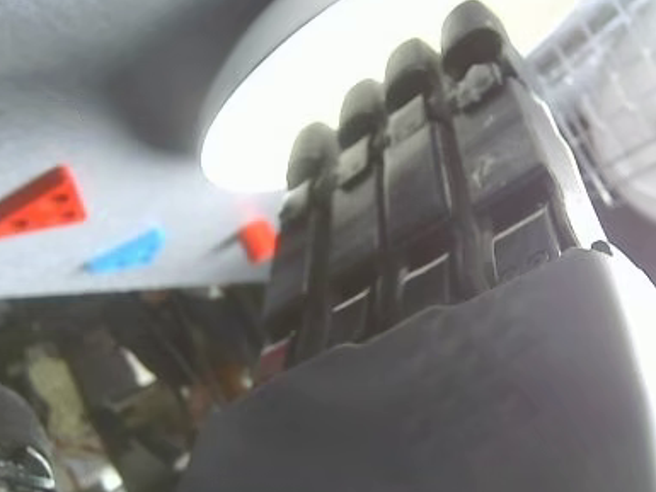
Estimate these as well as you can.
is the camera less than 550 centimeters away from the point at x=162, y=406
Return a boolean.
true
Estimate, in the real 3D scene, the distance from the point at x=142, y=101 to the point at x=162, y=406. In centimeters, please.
Somewhere around 235.1 centimeters.
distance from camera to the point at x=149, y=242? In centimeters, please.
Estimated at 38.2 centimeters.
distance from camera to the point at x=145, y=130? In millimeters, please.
Its depth is about 241 millimeters.
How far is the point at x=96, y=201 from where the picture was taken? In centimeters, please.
Roughly 28.7 centimeters from the viewpoint.
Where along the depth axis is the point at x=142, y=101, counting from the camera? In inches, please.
Its depth is about 8.6 inches.
